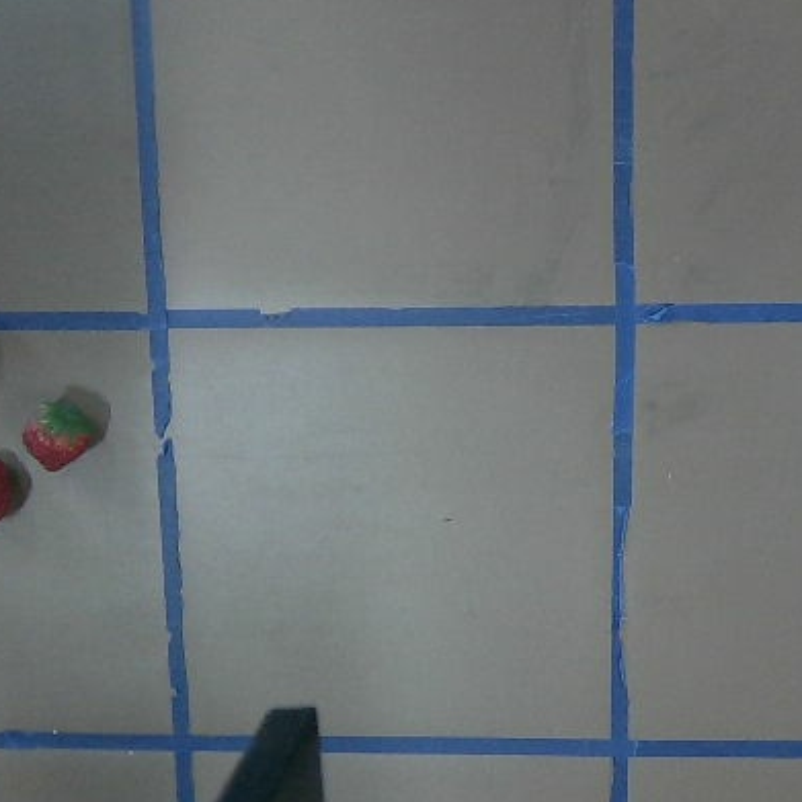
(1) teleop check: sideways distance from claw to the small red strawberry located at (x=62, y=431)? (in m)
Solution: Left: 0.253 meters.
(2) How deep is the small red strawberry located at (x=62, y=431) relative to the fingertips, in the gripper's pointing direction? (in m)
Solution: 0.320 meters.
